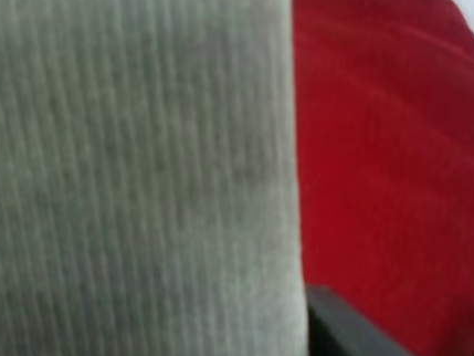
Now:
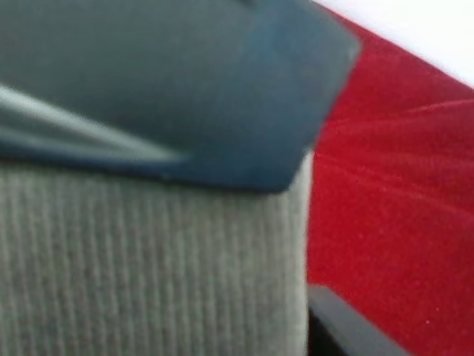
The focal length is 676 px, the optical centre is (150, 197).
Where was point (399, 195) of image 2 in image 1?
[307, 58]
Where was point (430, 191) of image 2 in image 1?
[339, 59]
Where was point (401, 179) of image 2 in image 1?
[313, 42]
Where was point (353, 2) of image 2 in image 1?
out of view
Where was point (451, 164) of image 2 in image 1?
[366, 34]
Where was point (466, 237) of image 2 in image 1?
[363, 110]
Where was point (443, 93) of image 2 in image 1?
out of view
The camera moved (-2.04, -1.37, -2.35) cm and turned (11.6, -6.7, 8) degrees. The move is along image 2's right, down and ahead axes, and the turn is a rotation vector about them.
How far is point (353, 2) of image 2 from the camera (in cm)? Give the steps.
Match in image 1: out of view, so can't triangulate
Depth ≈ 50.9 cm
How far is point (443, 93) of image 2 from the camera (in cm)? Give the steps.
Match in image 1: out of view, so can't triangulate
Depth ≈ 45.0 cm
